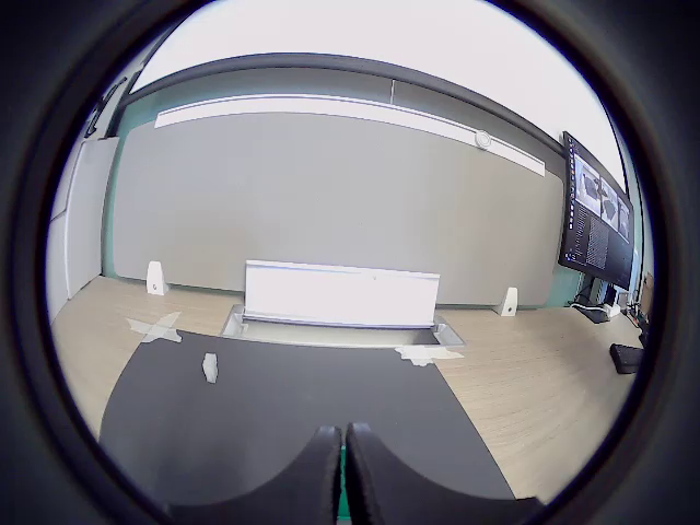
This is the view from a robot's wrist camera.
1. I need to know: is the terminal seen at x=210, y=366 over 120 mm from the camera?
Yes
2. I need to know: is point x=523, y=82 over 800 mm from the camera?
No
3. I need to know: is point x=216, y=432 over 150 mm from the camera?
Yes
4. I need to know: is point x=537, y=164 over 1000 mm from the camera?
No
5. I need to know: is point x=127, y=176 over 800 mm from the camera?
No
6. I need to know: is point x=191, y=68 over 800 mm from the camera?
No
